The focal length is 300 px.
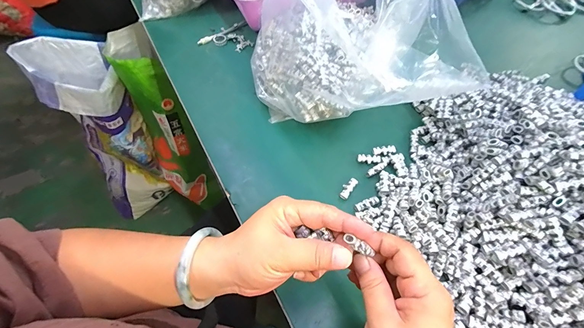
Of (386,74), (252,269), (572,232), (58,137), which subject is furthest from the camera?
(58,137)

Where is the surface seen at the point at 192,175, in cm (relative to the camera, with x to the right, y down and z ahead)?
(-30.5, 3.7, 91.4)

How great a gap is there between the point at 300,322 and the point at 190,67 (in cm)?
41.6

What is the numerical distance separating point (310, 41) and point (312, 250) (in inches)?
12.52

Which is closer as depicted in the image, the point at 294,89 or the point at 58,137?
the point at 294,89

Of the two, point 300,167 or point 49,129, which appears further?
point 49,129

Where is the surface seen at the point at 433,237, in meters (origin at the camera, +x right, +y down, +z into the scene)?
(0.155, 0.081, 0.329)

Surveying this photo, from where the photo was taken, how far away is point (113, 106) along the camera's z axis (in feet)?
2.313

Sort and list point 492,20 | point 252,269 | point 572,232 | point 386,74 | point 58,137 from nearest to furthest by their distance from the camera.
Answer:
point 252,269, point 572,232, point 386,74, point 492,20, point 58,137

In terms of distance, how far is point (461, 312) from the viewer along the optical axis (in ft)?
0.960

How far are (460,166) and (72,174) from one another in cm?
136.3

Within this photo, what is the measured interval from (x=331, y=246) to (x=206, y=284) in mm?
109

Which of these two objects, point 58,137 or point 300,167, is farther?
point 58,137

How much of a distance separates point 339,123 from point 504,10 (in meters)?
0.453

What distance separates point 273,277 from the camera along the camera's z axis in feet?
0.739

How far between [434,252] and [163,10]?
0.599 metres

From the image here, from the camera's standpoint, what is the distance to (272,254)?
222 millimetres

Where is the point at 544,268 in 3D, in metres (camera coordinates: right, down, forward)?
(0.245, 0.102, 0.290)

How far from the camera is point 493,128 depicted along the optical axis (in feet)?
1.186

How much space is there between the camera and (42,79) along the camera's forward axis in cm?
67.5

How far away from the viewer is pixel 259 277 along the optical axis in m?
0.225

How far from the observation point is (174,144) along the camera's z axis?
78.7 centimetres

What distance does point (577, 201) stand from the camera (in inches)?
11.82
